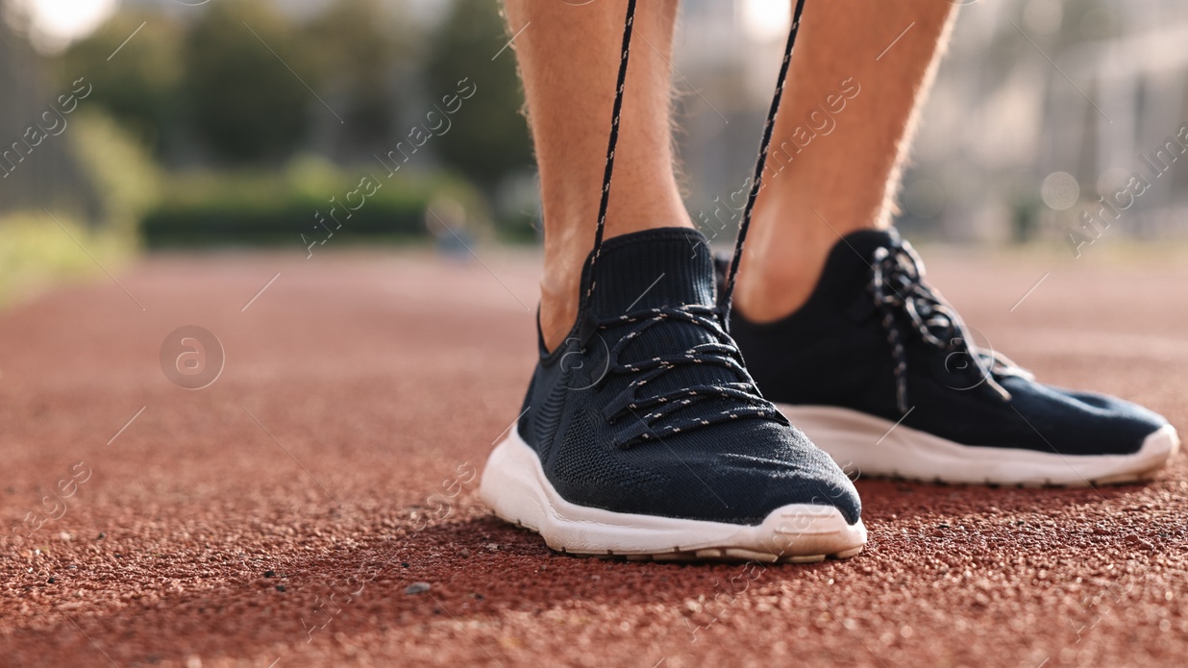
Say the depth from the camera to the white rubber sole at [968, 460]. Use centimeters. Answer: 91.4
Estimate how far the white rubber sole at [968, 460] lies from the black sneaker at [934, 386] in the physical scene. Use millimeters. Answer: 42
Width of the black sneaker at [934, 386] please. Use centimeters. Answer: 8.4
